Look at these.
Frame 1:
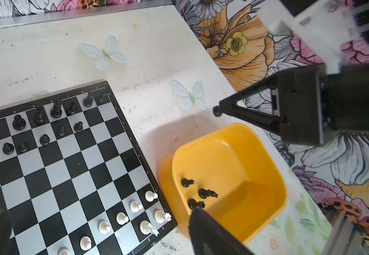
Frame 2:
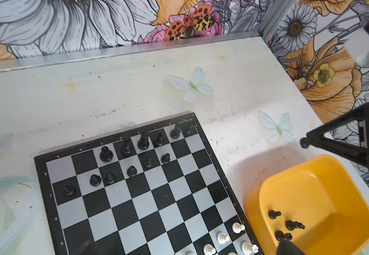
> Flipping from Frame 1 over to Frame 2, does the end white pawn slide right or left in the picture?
Right
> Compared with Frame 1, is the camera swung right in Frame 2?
No
